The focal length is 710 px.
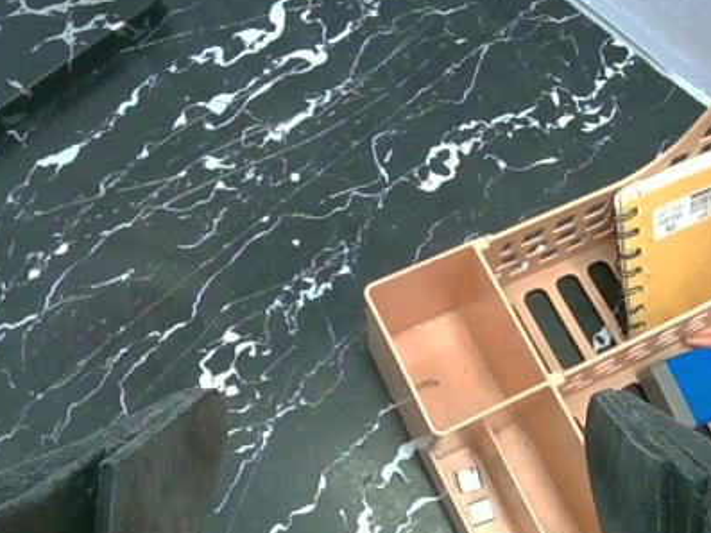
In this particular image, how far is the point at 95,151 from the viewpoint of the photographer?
0.497 metres

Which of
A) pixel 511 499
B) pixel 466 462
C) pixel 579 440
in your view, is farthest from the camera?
pixel 466 462

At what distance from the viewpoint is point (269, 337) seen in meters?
0.437

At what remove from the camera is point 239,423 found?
16.35 inches

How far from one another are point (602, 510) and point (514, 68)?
0.438m

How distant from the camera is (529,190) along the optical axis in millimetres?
474

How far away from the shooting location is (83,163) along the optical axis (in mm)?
494

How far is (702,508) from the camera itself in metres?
0.084

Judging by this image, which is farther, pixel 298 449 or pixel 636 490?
pixel 298 449

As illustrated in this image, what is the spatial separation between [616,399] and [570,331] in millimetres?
310

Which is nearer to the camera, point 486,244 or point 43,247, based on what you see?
point 486,244

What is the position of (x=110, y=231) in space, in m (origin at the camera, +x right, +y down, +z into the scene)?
(-0.155, -0.021, 0.472)

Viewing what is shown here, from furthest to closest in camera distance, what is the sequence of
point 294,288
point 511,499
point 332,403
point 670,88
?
point 670,88 → point 294,288 → point 332,403 → point 511,499

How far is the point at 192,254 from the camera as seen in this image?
463 mm

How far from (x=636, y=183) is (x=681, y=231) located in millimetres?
43

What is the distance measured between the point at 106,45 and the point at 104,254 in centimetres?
15.6

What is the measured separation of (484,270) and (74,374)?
0.251 meters

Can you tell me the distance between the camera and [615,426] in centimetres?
12.2

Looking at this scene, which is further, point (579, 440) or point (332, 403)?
point (332, 403)

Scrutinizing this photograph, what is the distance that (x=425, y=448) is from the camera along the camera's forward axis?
372 millimetres

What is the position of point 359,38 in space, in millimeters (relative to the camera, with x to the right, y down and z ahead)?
(4, -166, 532)

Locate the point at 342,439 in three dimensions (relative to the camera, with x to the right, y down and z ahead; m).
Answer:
(-0.007, 0.101, 0.409)
